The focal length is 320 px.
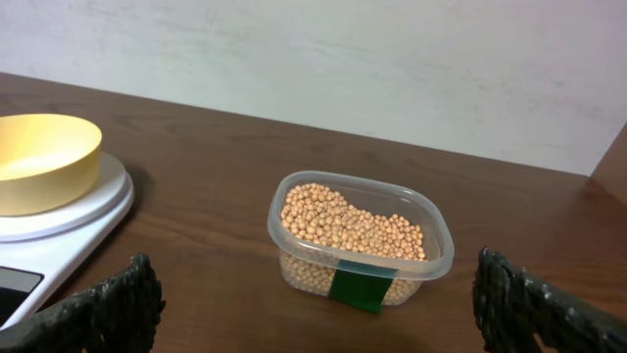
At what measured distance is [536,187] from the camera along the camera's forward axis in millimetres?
556

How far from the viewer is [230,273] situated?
0.297 metres

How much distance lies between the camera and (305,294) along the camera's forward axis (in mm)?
289

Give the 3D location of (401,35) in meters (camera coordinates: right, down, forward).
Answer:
(0.153, -0.234, 0.533)

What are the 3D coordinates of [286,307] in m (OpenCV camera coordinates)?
(-0.021, 0.115, 0.275)

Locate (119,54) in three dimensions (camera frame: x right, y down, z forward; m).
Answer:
(-0.342, -0.215, 0.564)

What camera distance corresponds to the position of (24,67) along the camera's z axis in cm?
58.5

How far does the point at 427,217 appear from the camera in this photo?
310mm

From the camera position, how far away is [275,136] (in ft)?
1.826

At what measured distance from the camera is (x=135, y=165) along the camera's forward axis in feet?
1.386

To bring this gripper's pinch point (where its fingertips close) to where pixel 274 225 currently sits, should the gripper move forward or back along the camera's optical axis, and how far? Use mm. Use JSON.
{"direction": "forward", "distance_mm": 161}

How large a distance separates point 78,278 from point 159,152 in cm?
22.5

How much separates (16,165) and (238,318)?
0.262m

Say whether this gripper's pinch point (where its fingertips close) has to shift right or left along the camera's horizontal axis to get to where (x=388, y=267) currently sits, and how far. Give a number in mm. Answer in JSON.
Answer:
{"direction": "right", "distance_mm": 59}

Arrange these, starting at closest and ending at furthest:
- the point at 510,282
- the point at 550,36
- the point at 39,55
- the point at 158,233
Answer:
the point at 510,282 < the point at 158,233 < the point at 550,36 < the point at 39,55

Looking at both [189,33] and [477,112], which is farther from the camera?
[477,112]

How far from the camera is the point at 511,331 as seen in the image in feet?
0.236

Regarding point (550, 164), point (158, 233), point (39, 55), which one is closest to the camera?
point (158, 233)

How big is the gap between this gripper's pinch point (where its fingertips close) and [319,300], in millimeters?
207

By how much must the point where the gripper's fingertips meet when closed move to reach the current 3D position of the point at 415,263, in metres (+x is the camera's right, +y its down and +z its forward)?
(0.081, 0.033, 0.150)

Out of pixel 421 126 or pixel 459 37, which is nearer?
pixel 459 37

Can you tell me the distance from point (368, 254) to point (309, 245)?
2.31 inches

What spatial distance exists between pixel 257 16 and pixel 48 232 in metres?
0.426

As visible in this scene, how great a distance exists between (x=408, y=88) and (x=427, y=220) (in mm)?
341

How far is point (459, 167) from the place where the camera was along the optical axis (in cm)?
57.8

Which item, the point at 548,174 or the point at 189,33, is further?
the point at 548,174

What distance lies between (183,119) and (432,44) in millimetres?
450
